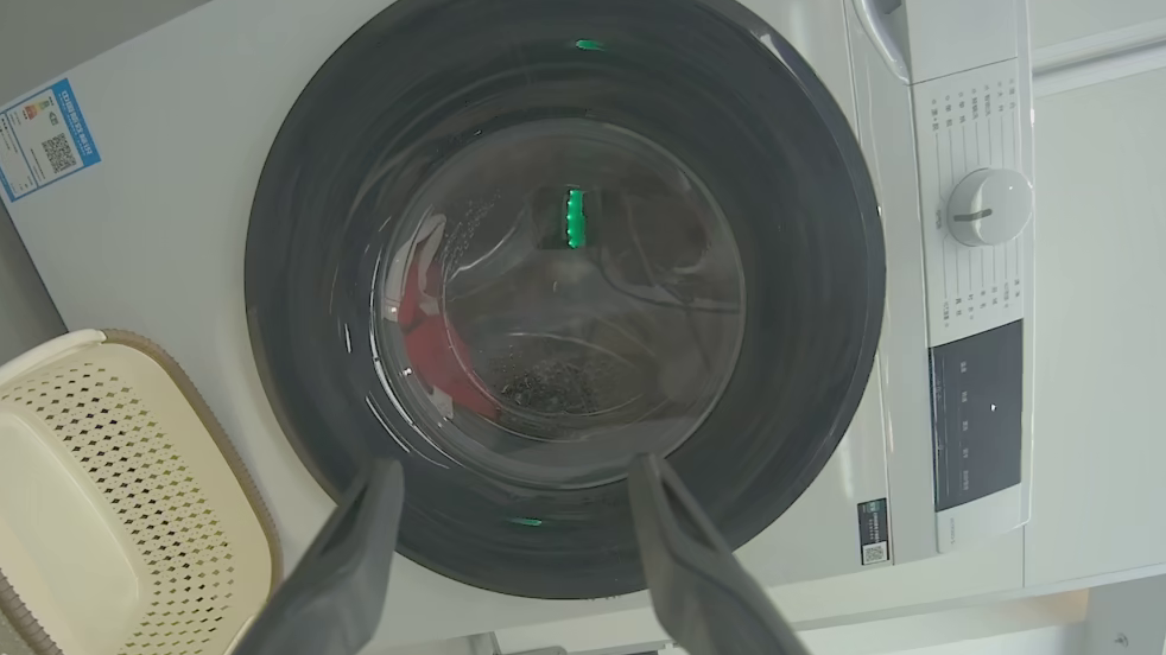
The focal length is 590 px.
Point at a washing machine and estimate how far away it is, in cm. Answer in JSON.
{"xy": [532, 218], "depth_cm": 39.1}
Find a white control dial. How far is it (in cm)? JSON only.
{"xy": [992, 195], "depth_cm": 31.6}
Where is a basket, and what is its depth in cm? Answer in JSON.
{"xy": [57, 529], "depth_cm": 42.5}
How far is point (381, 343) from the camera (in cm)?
40.9
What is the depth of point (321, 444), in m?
0.394
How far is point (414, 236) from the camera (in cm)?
38.9
